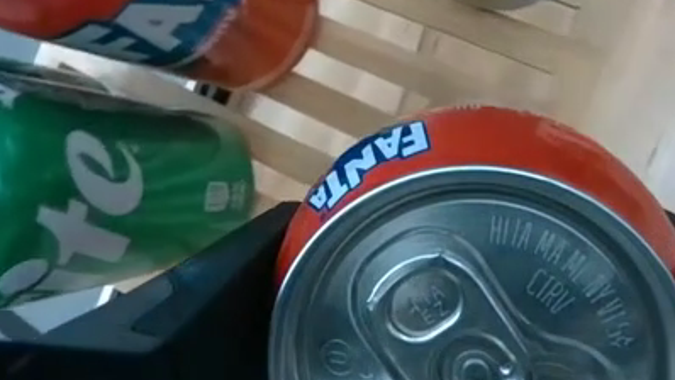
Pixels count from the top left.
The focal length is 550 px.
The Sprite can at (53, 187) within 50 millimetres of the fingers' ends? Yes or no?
no
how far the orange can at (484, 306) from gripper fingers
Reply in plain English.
The orange can at (484, 306) sits 0.035 metres from the gripper's fingertips.
